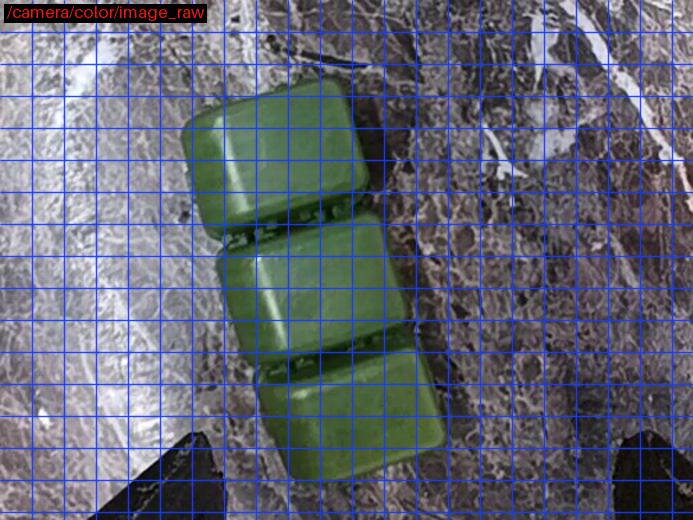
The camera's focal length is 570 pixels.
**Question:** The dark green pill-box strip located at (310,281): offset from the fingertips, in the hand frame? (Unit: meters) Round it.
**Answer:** 0.02 left, 0.02 up and 0.03 forward

